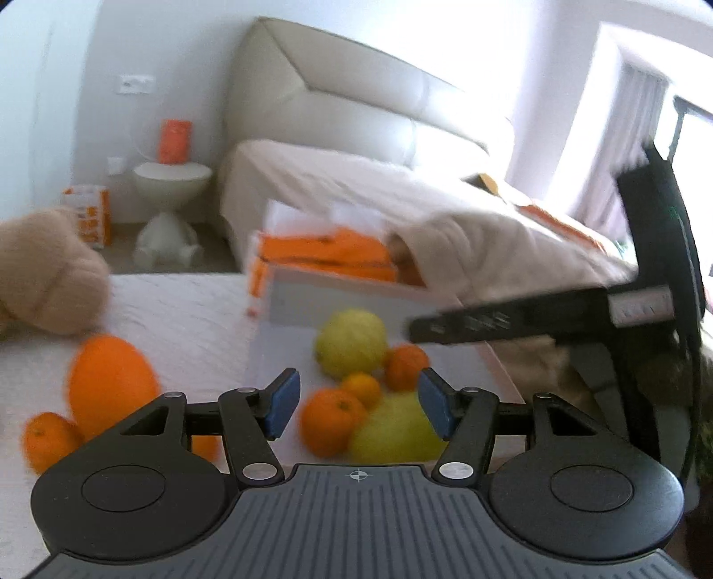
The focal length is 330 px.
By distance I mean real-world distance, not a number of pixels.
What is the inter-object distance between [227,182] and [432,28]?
1.427m

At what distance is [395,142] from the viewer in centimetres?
157.8

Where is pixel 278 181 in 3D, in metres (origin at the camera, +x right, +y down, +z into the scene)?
(-0.210, -0.300, 0.837)

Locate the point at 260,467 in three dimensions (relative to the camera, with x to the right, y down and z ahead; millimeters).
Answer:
(-21, 37, 62)

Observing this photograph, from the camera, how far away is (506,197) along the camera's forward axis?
5.974 ft

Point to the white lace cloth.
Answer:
(179,312)

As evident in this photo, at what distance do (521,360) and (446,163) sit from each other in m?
1.762

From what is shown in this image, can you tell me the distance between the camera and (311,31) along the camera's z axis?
1.108 m

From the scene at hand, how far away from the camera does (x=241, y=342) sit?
0.295 m

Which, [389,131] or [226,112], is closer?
[226,112]

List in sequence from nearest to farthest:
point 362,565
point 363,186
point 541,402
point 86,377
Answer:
point 362,565 < point 541,402 < point 86,377 < point 363,186

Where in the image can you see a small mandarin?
(49,438)

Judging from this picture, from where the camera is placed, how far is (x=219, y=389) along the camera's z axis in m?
0.241

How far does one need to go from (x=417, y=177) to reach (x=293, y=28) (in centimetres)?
89.0

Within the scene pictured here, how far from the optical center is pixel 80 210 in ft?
3.432

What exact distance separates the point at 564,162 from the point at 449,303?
2524 mm

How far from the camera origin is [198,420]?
3.33 inches

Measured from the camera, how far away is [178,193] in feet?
3.693

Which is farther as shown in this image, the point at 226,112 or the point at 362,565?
the point at 226,112
